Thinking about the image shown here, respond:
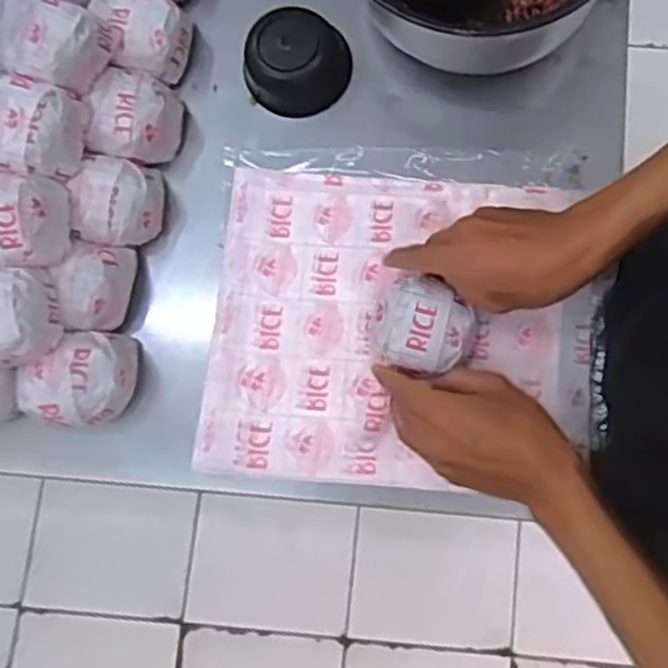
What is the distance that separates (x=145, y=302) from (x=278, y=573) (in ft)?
3.045

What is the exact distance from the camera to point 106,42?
1.998 feet

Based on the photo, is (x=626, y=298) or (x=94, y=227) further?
(x=94, y=227)

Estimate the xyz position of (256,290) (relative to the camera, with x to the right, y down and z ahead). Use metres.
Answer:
(-0.062, -0.038, 0.633)

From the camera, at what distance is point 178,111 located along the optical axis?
65.5cm

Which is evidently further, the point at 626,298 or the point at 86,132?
the point at 86,132

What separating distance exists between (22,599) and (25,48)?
118.2 centimetres

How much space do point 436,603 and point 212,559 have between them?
42.1 centimetres

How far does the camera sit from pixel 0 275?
57.9cm

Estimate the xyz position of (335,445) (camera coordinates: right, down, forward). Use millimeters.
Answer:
(4, 86, 611)

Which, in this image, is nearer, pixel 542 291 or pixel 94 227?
pixel 542 291

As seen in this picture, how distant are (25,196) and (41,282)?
2.54 inches

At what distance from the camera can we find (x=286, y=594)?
144.8 cm

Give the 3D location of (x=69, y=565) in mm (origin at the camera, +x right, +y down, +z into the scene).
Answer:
(-468, 412, 1490)

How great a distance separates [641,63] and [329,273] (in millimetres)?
1436

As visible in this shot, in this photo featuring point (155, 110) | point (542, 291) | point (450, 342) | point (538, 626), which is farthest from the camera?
point (538, 626)

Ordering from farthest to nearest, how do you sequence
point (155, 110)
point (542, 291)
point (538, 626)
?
1. point (538, 626)
2. point (155, 110)
3. point (542, 291)

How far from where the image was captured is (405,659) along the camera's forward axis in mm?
1393

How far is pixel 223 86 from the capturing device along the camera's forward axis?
667mm

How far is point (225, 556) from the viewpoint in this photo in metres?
1.474

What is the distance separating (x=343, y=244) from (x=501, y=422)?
21.0 centimetres

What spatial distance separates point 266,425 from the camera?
0.620m

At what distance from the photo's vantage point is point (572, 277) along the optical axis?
1.590ft
